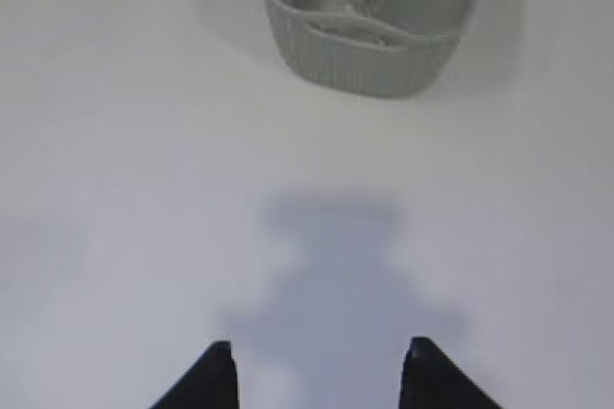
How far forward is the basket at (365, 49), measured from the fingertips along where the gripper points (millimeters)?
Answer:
293 millimeters
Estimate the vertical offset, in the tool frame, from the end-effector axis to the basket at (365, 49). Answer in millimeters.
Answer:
up 40 millimeters
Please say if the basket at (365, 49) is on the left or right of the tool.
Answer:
right
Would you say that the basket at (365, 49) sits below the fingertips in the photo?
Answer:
no
